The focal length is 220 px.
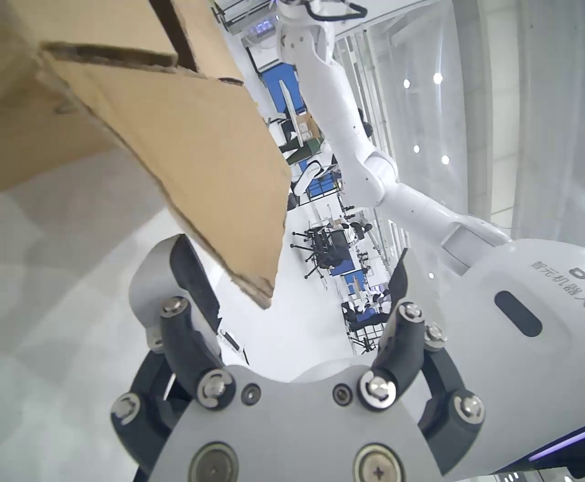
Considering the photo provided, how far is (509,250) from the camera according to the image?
31.9 centimetres

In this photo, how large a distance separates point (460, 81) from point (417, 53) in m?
1.523

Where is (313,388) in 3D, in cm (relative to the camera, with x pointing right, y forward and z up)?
(0.4, 6.1, -4.2)

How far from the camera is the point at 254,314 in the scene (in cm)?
187.2

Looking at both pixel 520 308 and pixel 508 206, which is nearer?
pixel 520 308

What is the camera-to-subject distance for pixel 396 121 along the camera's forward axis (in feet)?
24.840

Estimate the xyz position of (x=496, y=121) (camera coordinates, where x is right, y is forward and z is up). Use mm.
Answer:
(4880, 4993, 2966)

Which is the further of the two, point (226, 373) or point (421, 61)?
point (421, 61)

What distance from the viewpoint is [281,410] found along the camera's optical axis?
2.26 inches

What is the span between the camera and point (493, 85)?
4.642m

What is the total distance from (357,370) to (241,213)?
0.090 m

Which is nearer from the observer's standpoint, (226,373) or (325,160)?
(226,373)

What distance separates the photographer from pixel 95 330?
18.1 cm

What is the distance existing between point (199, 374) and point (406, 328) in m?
0.068

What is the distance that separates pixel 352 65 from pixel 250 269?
8879mm

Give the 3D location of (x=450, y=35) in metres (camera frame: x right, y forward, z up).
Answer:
(3.810, 4.947, 5.178)

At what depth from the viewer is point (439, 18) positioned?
4831 millimetres

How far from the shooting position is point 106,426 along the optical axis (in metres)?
0.162

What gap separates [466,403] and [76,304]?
264 mm

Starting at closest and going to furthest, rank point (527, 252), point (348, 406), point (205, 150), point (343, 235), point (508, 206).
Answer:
point (348, 406)
point (205, 150)
point (527, 252)
point (343, 235)
point (508, 206)

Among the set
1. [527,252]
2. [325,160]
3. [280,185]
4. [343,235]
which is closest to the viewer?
[280,185]

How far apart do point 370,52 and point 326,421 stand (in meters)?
8.993

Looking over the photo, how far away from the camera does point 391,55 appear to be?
6.538 meters
